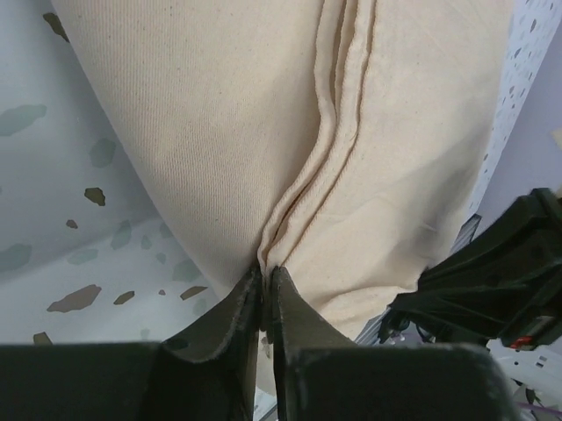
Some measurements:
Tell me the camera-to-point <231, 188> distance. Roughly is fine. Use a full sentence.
The distance from the camera to point <231, 188> is 14cm.
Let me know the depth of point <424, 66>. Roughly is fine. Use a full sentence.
The camera is separated from point <424, 66> by 19cm.
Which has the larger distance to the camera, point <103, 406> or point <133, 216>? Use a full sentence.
Between point <103, 406> and point <133, 216>, the greater distance from the camera belongs to point <133, 216>.
